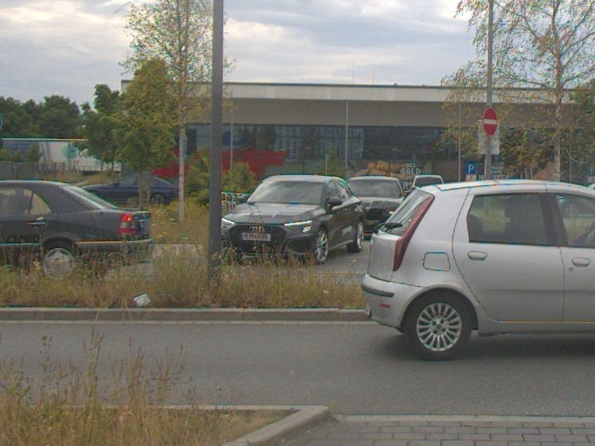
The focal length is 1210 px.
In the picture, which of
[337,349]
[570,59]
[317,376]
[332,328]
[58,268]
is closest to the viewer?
[317,376]

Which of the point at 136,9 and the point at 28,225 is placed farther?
the point at 136,9

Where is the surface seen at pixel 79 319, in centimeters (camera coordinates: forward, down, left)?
(1294, 93, 220)

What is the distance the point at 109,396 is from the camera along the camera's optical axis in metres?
7.74

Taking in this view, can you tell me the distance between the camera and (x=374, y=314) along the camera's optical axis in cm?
1022

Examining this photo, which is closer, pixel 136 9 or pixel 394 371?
pixel 394 371

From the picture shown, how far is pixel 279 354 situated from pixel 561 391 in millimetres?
2738

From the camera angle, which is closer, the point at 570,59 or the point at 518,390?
the point at 518,390

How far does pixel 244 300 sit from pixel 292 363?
3.08 meters

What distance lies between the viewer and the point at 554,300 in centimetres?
1026

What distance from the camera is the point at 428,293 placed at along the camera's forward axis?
10.2 meters

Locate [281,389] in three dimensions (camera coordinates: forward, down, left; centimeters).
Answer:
(933, 119, 11)

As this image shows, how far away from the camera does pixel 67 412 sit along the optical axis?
23.6ft

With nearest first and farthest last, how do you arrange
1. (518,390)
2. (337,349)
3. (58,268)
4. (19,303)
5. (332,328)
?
(518,390) < (337,349) < (332,328) < (19,303) < (58,268)

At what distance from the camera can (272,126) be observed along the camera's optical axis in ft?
239

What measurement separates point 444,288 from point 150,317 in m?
3.83

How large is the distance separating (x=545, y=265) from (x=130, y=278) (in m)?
5.19

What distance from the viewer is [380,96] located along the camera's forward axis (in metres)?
67.9

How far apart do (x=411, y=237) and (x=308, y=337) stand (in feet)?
5.99

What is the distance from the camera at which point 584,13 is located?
26.1 meters

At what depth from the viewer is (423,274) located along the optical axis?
402 inches

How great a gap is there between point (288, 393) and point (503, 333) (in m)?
2.19

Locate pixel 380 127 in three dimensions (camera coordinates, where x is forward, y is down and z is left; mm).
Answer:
(72520, -5424, -4912)
